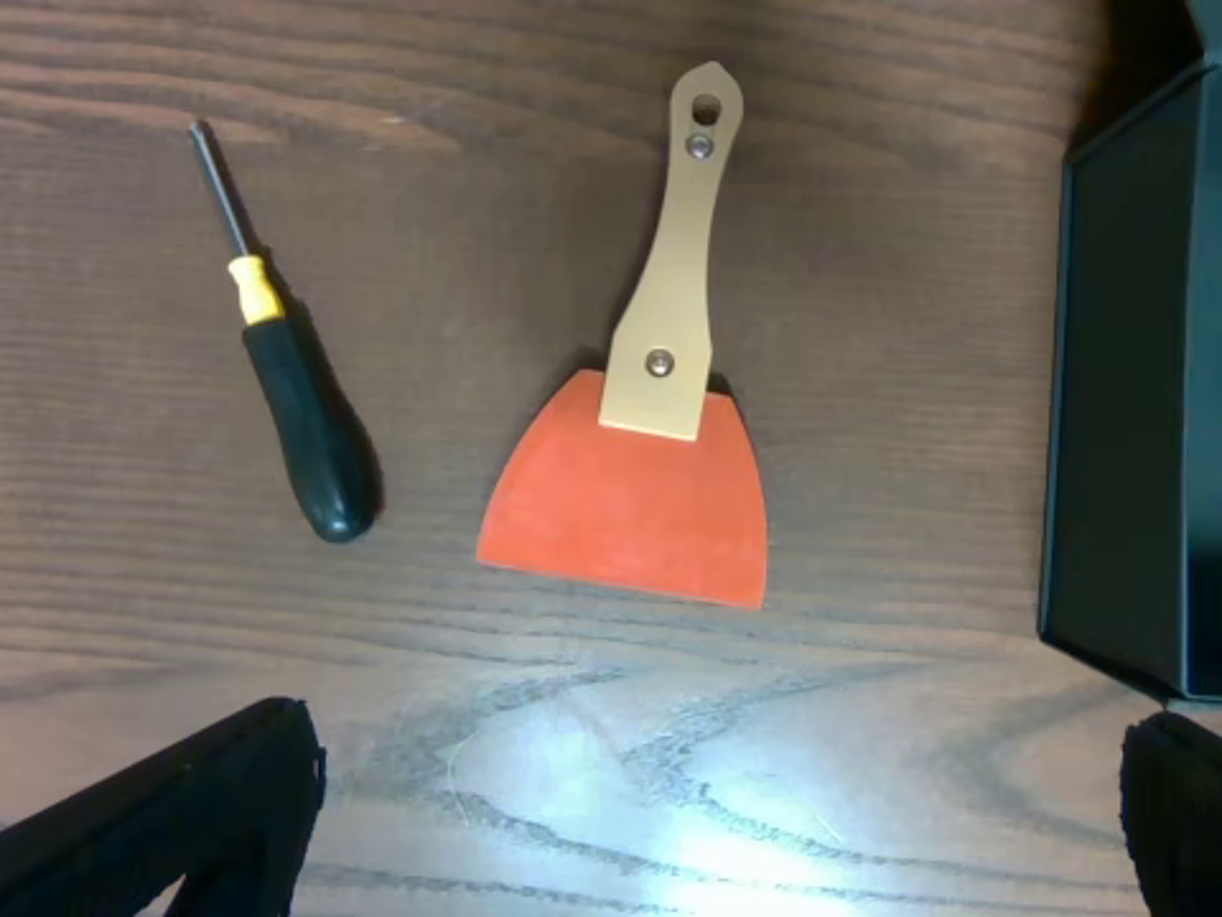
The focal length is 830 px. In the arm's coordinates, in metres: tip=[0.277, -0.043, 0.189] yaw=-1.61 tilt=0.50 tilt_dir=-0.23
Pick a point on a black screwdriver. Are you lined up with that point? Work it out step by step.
Black screwdriver: pixel (332, 472)
Going straight down, the gripper lands at: (665, 575)
Offset right in the picture ≈ -0.108 m
Offset up in the picture ≈ 0.033 m
Picture right, in the arm's axes = (cos(yaw), sin(yaw)) = (cos(-1.61), sin(-1.61)) = (-0.039, -0.999)
Picture up, in the arm's axes = (-sin(yaw), cos(yaw)) = (0.999, -0.039)
Move = offset right · picture right + offset up · picture up = -0.108 · (-0.039, -0.999) + 0.033 · (0.999, -0.039) = (0.037, 0.107) m
New position = tip + move = (0.277, -0.043) + (0.037, 0.107) = (0.314, 0.064) m
Distance to move = √(0.037² + 0.107²) = 0.113 m
Lined up (within 0.02 m)? 0.113 ≥ 0.02, so no
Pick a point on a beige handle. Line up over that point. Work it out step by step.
Beige handle: pixel (660, 355)
Going straight down, the gripper lands at: (665, 575)
Offset right in the picture ≈ -0.003 m
Offset up in the picture ≈ 0.074 m
Picture right, in the arm's axes = (cos(yaw), sin(yaw)) = (cos(-1.61), sin(-1.61)) = (-0.039, -0.999)
Picture up, in the arm's axes = (-sin(yaw), cos(yaw)) = (0.999, -0.039)
Move = offset right · picture right + offset up · picture up = -0.003 · (-0.039, -0.999) + 0.074 · (0.999, -0.039) = (0.074, 0.000) m
New position = tip + move = (0.277, -0.043) + (0.074, 0.000) = (0.351, -0.043) m
Distance to move = √(0.074² + 0.000²) = 0.074 m
Lined up to begin with (within 0.02 m)? 0.074 ≥ 0.02, so no
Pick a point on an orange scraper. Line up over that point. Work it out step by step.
Orange scraper: pixel (627, 508)
Going straight down, the gripper lands at: (665, 575)
Offset right in the picture ≈ -0.014 m
Offset up in the picture ≈ 0.022 m
Picture right, in the arm's axes = (cos(yaw), sin(yaw)) = (cos(-1.61), sin(-1.61)) = (-0.039, -0.999)
Picture up, in the arm's axes = (-sin(yaw), cos(yaw)) = (0.999, -0.039)
Move = offset right · picture right + offset up · picture up = -0.014 · (-0.039, -0.999) + 0.022 · (0.999, -0.039) = (0.023, 0.013) m
New position = tip + move = (0.277, -0.043) + (0.023, 0.013) = (0.300, -0.030) m
Distance to move = √(0.023² + 0.013²) = 0.026 m
Lined up to begin with (within 0.02 m)? 0.026 ≥ 0.02, so no
